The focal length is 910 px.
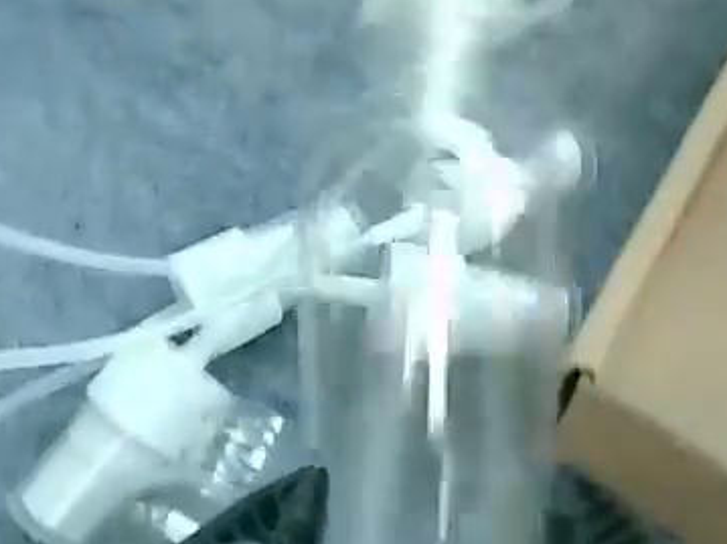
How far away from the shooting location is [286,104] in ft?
0.754

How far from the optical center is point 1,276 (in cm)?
20.6

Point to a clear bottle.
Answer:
[428,419]

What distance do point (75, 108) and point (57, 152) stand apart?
0.53 inches

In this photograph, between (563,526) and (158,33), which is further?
(158,33)

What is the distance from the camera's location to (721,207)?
21.3 centimetres

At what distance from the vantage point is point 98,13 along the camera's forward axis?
0.245 m

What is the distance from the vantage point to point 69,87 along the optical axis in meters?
0.232

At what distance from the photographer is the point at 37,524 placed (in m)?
0.176

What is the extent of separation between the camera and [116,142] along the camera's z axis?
8.82 inches

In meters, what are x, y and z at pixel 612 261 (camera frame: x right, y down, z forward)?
(0.057, -0.002, 0.207)

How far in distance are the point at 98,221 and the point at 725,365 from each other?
0.144 meters

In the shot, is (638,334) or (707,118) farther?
(638,334)

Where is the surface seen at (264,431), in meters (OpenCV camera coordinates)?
(-0.020, 0.033, 0.187)

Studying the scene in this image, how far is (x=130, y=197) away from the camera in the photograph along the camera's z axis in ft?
0.709

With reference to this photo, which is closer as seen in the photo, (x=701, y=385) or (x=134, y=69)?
(x=701, y=385)

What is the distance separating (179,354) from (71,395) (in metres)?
0.029

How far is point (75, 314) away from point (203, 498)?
2.01 inches
